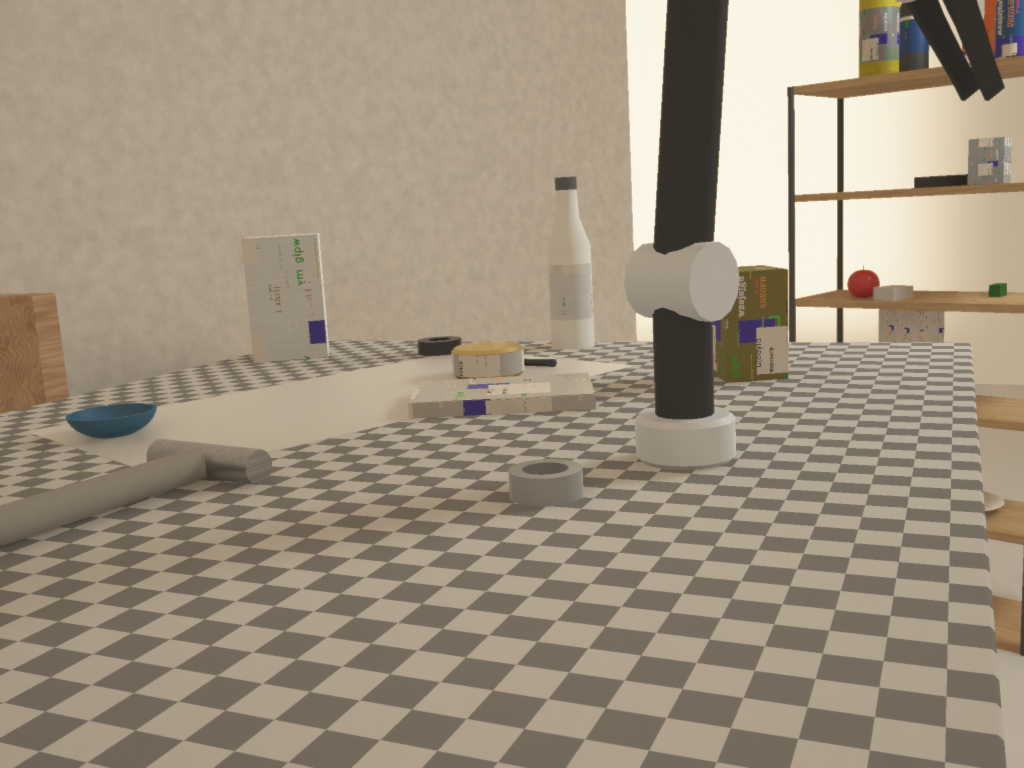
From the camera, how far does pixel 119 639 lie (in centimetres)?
48.2

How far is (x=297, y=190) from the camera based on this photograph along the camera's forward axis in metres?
4.546

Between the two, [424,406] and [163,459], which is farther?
[424,406]

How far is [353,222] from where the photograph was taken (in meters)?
4.786

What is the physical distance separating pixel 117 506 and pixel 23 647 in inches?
8.99

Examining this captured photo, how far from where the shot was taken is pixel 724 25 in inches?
27.86

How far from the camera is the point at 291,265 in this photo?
4.552 ft

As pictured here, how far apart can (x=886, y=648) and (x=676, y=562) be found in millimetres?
136

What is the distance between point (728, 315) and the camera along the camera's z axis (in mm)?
1045

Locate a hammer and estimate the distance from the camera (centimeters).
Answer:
(133, 485), 70.6 centimeters

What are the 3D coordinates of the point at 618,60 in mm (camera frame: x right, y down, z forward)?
(652, -1981, 6129)

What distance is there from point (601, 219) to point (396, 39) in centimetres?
180.4

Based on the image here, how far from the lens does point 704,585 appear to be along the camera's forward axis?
50.9cm

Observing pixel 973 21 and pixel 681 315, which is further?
pixel 973 21

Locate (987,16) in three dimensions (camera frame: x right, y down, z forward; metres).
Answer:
(1.026, -0.793, 2.159)

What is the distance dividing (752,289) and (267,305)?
68.6cm

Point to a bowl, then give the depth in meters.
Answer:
(114, 424), 0.928 meters

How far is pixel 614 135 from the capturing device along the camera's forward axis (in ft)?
20.209

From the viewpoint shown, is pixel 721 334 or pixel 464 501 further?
pixel 721 334
